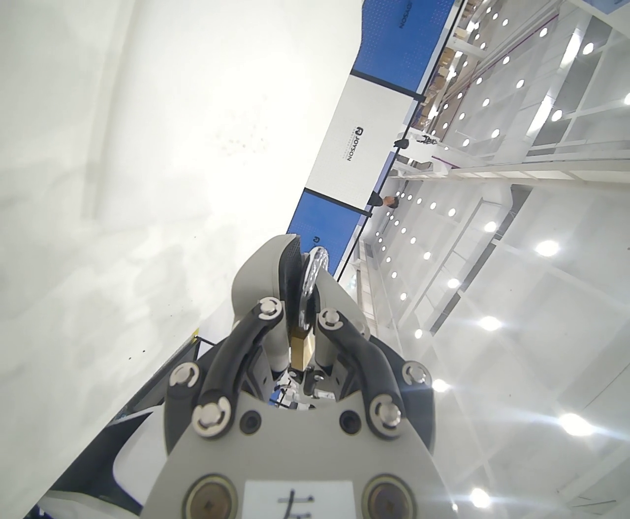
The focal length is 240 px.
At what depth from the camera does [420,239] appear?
10427mm

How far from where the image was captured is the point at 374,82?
2.49 metres

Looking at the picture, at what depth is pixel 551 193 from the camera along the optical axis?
240.65 inches

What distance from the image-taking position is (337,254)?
328.8 centimetres

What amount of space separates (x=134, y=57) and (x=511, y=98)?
439.25 inches

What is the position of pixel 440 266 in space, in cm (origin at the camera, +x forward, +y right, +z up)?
(933.7, 534.9, -22.8)

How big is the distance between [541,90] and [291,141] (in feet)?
33.05

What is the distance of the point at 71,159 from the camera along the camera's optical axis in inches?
3.98

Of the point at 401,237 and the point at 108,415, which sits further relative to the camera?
the point at 401,237

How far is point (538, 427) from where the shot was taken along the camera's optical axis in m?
5.21

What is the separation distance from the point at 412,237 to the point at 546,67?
690.0 centimetres

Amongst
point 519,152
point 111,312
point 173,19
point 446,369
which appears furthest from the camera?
point 446,369

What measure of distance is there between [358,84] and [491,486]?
375.77 inches

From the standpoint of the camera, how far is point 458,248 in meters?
8.93

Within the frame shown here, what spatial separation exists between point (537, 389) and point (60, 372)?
858.6cm

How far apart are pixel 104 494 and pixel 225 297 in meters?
0.38

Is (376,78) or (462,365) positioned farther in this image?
(462,365)

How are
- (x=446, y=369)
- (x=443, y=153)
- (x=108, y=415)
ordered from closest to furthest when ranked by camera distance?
1. (x=108, y=415)
2. (x=446, y=369)
3. (x=443, y=153)

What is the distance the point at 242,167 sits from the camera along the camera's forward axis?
0.884 ft

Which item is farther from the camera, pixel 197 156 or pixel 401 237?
pixel 401 237

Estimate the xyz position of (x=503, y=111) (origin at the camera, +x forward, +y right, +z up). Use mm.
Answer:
(7445, 6656, 5041)

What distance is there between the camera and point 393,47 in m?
2.28

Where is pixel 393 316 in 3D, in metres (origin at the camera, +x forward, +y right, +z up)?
(10.258, 3.800, -2.440)
